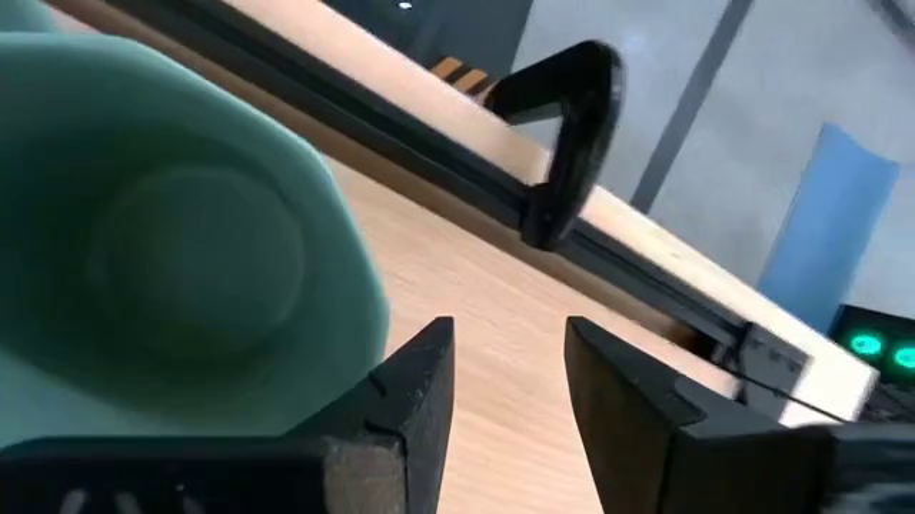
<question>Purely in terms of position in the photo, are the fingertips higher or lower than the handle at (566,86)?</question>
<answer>lower</answer>
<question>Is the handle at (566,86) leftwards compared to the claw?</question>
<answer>no</answer>
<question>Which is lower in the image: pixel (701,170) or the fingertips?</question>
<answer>the fingertips</answer>
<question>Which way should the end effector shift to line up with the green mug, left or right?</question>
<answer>left</answer>
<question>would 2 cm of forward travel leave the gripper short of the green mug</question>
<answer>yes</answer>
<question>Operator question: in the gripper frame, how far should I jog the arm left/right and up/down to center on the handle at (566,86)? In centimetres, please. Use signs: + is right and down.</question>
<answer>(3.8, -5.5)</answer>
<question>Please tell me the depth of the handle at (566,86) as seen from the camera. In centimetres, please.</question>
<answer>22.2</answer>
